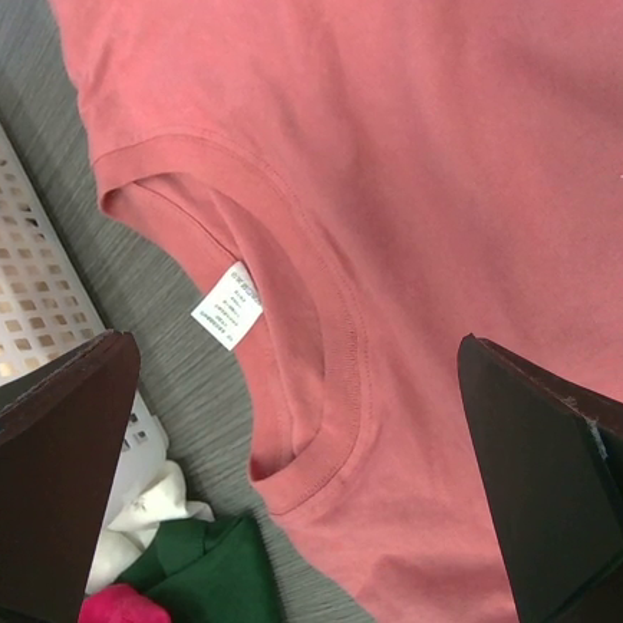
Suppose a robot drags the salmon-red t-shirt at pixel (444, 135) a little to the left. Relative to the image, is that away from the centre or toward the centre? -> toward the centre
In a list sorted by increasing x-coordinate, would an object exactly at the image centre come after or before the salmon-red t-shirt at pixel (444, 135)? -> before
